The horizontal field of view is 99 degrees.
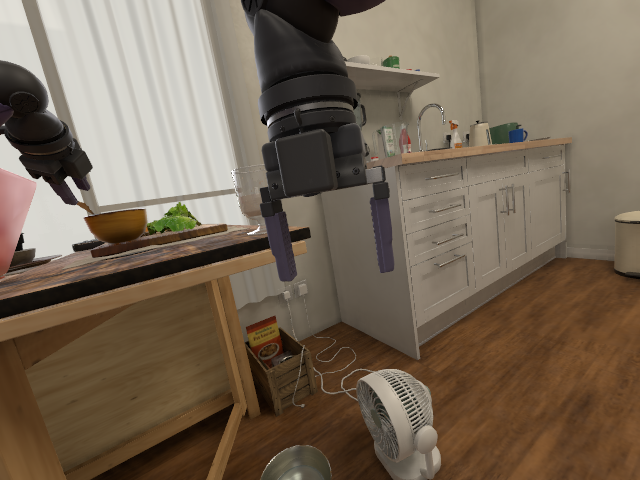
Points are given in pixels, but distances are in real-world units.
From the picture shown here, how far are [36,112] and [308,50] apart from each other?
409 mm

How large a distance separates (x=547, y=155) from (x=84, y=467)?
9.198 ft

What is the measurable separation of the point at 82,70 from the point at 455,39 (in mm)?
2672

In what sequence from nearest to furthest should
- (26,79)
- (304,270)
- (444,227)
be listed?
(26,79) → (444,227) → (304,270)

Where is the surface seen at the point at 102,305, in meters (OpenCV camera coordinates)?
(-0.244, 0.073, 0.306)

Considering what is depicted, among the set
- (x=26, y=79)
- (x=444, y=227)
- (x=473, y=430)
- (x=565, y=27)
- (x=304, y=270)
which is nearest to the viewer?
(x=26, y=79)

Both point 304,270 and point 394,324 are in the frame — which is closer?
point 394,324

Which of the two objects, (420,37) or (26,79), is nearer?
(26,79)

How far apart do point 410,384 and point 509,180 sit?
1.419 m

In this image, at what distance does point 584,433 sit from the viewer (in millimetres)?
798

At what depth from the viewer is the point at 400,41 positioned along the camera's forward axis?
1872 mm

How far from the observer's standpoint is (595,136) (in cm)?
188.5

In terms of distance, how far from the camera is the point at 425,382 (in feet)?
3.606

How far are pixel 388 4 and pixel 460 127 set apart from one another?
3.507 ft

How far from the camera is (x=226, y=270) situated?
375mm

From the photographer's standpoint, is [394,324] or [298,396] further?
[394,324]

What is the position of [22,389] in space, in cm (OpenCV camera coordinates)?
(-35.3, 17.8, 32.4)

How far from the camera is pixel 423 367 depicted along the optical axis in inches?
46.75

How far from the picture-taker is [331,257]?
1.660 meters

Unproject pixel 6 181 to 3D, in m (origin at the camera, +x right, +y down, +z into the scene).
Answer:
(-0.599, -0.112, 0.521)

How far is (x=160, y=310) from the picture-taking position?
91.7 cm

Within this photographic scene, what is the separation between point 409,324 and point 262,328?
677mm

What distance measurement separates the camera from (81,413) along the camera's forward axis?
0.822 meters
